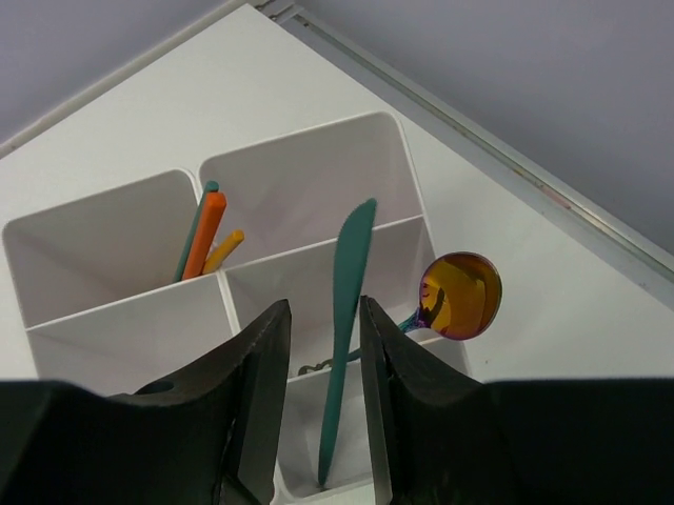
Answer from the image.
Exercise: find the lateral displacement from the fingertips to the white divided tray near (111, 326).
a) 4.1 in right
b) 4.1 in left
b
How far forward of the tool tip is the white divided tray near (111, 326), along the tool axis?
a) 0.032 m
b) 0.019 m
b
